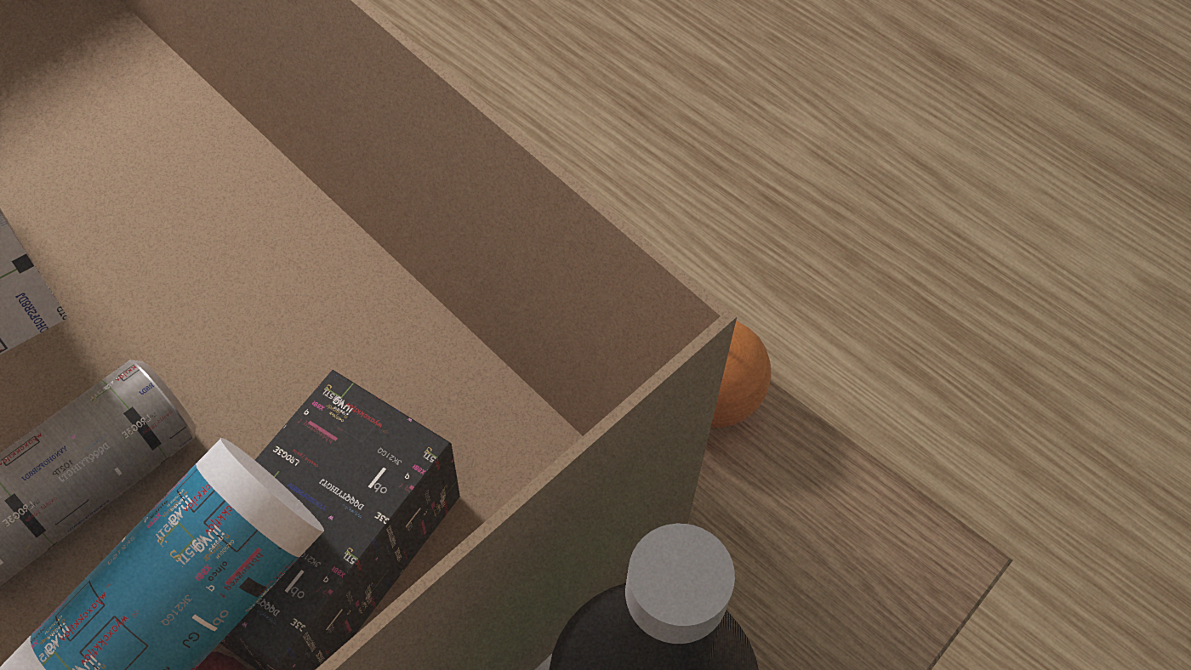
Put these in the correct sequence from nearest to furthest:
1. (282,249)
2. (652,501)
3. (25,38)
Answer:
(652,501)
(282,249)
(25,38)

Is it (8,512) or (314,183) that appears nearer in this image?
(8,512)

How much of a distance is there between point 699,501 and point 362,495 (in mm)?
186

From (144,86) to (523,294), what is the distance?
339 mm

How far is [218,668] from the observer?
59.0cm

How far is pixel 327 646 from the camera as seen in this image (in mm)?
629

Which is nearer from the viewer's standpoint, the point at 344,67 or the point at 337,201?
the point at 344,67

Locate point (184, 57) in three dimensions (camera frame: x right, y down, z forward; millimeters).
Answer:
(-263, -178, 836)

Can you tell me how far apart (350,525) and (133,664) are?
11.6 centimetres

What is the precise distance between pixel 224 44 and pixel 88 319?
176mm

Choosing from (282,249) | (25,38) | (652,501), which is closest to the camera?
(652,501)

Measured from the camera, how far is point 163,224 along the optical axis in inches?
30.61

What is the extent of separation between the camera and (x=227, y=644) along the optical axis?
63.5 centimetres

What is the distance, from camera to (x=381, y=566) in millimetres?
639

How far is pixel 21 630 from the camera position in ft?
2.147

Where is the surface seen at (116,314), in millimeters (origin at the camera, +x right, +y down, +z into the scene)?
(-273, -12, 746)

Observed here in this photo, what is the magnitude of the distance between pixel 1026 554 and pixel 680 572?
4.685 feet

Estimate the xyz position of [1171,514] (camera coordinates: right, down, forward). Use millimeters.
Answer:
(754, 235, 1708)

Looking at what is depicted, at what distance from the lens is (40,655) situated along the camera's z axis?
53.7cm

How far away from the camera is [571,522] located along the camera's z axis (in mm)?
524

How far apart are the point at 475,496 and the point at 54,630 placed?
0.743ft

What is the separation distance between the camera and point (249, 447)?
707 millimetres

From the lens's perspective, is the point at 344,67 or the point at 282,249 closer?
the point at 344,67
